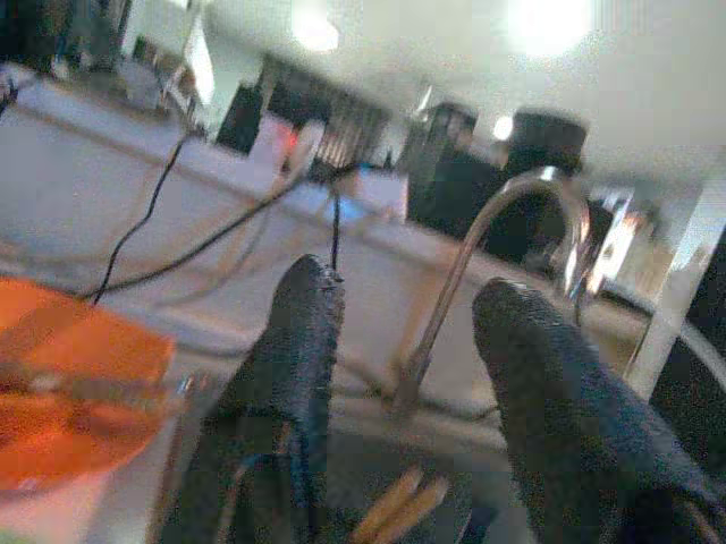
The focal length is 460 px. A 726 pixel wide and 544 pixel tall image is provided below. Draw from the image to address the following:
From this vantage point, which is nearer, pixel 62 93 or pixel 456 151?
pixel 62 93

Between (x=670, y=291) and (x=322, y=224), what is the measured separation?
19.30 inches

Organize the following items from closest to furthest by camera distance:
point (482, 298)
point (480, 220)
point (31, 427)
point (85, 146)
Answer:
point (482, 298) → point (31, 427) → point (85, 146) → point (480, 220)

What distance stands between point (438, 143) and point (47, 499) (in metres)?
0.65

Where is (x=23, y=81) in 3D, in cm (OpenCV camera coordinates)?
(-33.0, -18.3, 43.5)

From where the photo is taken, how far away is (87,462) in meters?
0.30

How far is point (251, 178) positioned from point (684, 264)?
59.5cm

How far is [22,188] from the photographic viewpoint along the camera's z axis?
462mm

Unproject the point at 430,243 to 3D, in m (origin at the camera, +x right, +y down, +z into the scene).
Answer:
(0.085, -0.035, 0.591)

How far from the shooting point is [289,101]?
0.57 m

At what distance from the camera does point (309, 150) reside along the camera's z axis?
54.1cm

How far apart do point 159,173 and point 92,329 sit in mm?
189

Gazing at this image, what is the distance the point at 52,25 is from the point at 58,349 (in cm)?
34.9

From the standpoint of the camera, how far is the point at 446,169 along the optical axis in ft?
2.26

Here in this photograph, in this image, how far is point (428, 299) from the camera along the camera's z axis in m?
0.62

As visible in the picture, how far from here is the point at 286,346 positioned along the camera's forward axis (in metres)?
0.07

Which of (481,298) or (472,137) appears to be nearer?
(481,298)

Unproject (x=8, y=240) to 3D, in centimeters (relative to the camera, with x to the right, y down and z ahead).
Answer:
(-36.9, -3.0, 46.6)

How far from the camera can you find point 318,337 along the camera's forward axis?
7.5 centimetres

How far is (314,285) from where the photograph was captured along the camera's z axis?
0.09 m

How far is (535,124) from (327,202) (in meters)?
0.43

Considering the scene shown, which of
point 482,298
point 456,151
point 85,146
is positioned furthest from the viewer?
point 456,151

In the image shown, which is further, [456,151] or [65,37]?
[456,151]
